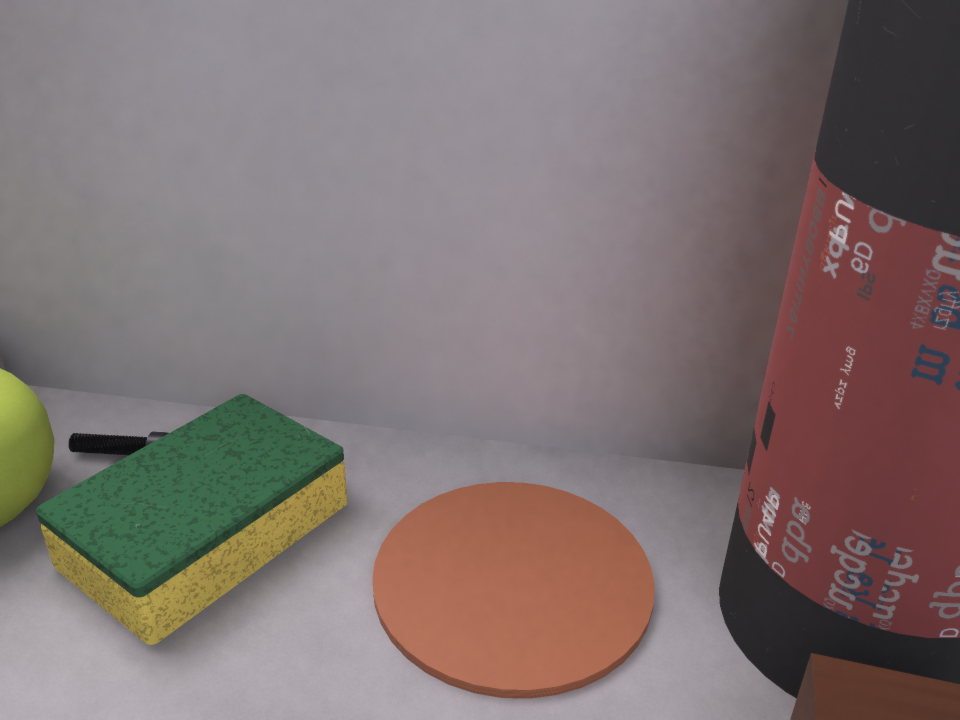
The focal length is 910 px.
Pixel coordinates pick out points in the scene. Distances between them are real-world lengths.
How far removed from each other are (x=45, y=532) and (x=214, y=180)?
0.139m

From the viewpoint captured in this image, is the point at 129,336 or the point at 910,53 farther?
the point at 129,336

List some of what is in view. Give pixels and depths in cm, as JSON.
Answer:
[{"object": "coaster", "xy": [513, 590], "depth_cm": 31.0}]

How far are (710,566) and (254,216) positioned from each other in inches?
8.39

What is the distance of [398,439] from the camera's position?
0.386 metres

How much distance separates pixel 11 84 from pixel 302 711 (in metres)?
0.247

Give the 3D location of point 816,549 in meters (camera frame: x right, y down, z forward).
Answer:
(0.093, 0.052, 0.253)

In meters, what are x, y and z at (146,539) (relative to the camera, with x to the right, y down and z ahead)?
(-0.107, 0.057, 0.293)

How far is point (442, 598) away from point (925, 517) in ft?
0.497

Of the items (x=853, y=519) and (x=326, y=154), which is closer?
(x=853, y=519)

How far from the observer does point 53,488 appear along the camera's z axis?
0.356 meters

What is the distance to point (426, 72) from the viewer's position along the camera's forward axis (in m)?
0.309

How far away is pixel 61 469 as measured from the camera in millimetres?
365

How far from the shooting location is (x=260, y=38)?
313mm

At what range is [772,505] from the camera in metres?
0.264

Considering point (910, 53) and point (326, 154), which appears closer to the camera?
point (910, 53)

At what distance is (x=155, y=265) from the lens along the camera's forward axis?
1.210ft

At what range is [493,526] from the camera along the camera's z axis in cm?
33.6
